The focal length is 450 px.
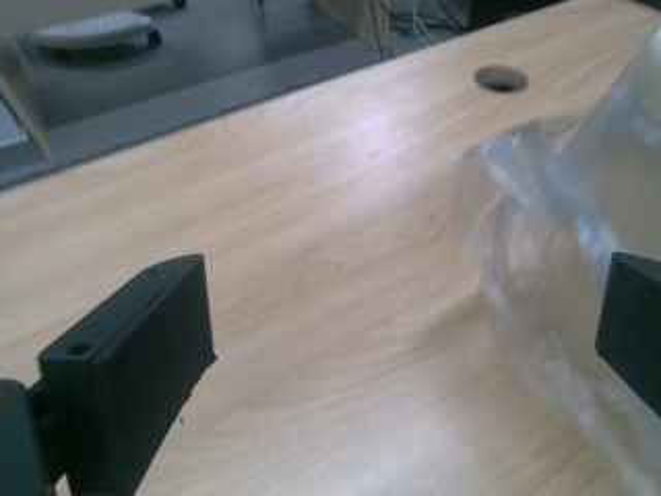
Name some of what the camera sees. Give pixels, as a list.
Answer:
- bag (538, 238)

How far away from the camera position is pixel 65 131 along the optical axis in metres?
1.406

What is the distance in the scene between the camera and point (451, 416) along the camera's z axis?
210 millimetres

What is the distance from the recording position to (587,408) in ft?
0.674

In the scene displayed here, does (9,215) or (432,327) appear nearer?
(432,327)

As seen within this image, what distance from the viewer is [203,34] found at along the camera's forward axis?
1.772 meters

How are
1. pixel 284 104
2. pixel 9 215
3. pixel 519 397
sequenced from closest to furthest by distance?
pixel 519 397, pixel 9 215, pixel 284 104

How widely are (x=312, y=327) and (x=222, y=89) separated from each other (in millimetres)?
1433

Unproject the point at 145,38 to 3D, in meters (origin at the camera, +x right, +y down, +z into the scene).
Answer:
(-0.709, -0.807, 1.760)

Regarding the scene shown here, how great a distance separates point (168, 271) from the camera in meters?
0.087

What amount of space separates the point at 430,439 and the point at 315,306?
0.303 ft

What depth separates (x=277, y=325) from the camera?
0.812 feet

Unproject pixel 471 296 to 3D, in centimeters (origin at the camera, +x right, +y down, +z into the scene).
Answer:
(8.1, 2.8, 25.2)

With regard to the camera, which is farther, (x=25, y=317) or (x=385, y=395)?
(x=25, y=317)

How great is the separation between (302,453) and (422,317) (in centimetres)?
9.3

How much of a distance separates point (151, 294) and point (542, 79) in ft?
1.376

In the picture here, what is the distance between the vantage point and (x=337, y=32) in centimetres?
174.8

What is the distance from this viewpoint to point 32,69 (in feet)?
5.386
